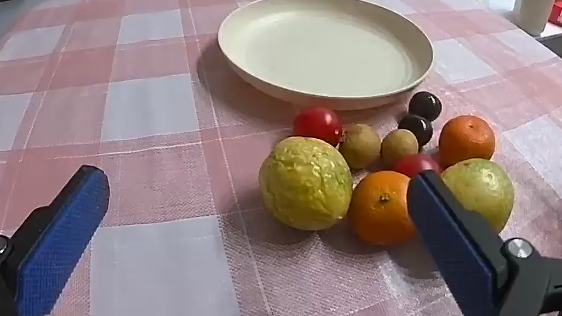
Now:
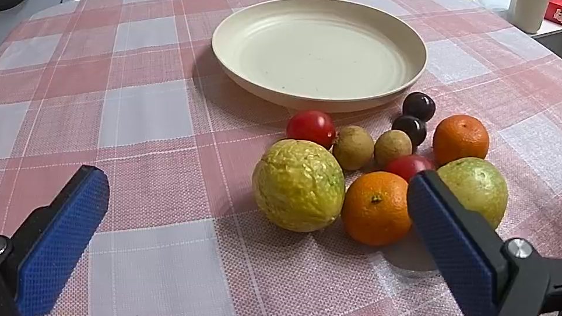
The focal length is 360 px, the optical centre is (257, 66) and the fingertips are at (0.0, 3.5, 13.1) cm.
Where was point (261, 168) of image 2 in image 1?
[269, 165]
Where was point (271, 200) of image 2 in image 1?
[279, 198]
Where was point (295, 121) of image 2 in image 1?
[301, 118]
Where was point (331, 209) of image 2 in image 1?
[339, 207]
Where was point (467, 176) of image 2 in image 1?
[475, 177]
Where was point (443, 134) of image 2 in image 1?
[450, 135]
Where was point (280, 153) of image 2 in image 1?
[289, 150]
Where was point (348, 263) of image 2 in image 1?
[353, 263]
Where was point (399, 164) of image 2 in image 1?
[406, 164]
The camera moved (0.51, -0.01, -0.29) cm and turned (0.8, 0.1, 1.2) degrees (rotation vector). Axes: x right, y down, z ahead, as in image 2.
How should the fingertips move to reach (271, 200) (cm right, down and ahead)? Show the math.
Match in image 1: (279, 198)
Lens distortion: small
With the camera's turn undone = (279, 198) rotated by (-0.8, -0.1, -1.2) degrees = (281, 203)
Parallax in x = 281 − 271 = 10 px
Pixels from centre = 281 − 257 = 24 px
Depth = (focal length × move right − pixels from centre × move ahead) ÷ parallax = (360 × 0.51 − 24 × (-0.29)) ÷ 10 = (183.6 − (-6.96)) ÷ 10 = 190.56 ÷ 10 = 19.1 cm
Right of the camera ≈ 0.8 cm
Down from the camera ≈ 7.5 cm
From the fingertips = (right, down, depth) − fingertips = (0.8, 7.5, 19.1) − (0.0, 3.5, 13.1) = (0.8, 4.0, 6.0) cm
Between the fingers? no
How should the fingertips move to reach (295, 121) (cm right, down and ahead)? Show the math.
Match in image 1: (301, 118)
Lens distortion: small
With the camera's turn undone = (301, 118) rotated by (-0.8, -0.1, -1.2) degrees = (302, 122)
Parallax in x = 302 − 295 = 7 px, too small to triangulate
Estimated depth ≈ 26.5 cm
Right of the camera = (x − centre x) × depth ÷ focal length = (295 − 257) × 26.5 ÷ 360 = 2.8 cm
Down from the camera = (y − centre y) × depth ÷ focal length = (121 − 66) × 26.5 ÷ 360 = 4.0 cm
From the fingertips = (right, down, depth) − fingertips = (2.8, 4.0, 26.5) − (0.0, 3.5, 13.1) = (2.8, 0.5, 13.4) cm
Between the fingers? no
